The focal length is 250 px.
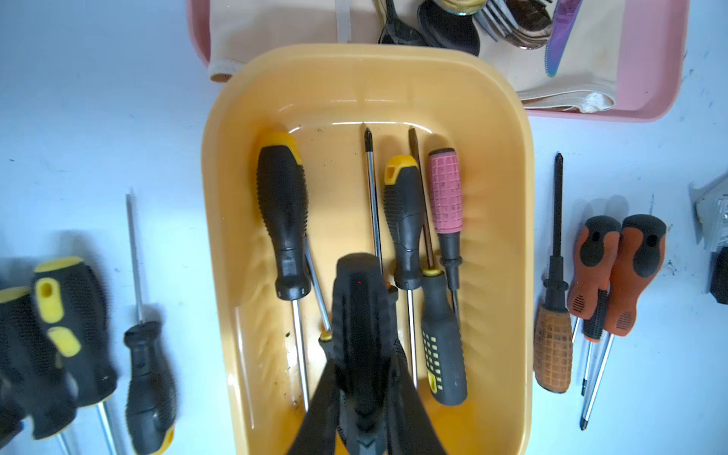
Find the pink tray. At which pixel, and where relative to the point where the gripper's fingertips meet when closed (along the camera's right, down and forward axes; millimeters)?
(650,79), offset (248, -166, 124)

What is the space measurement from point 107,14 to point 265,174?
0.127 metres

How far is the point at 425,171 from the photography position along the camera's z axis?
187 millimetres

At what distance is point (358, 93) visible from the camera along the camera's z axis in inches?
5.76

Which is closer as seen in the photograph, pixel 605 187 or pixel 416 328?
pixel 416 328

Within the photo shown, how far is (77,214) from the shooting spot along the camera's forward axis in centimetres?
15.3

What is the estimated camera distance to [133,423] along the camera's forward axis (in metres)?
0.150

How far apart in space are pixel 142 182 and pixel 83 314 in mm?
75

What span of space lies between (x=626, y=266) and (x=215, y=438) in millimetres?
346

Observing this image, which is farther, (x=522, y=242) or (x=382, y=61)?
(x=522, y=242)

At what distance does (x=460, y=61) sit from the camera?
12.1 centimetres

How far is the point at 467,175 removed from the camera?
0.567ft

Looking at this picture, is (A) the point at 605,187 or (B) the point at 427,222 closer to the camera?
(B) the point at 427,222

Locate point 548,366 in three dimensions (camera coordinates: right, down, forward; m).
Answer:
(0.151, 0.109, 0.206)

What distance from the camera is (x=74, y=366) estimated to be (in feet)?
0.474

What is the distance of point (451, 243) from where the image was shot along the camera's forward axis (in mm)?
176

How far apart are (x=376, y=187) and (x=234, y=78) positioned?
10.4 cm

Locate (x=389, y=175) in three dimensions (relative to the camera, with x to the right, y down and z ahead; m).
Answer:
(0.018, -0.029, 0.166)
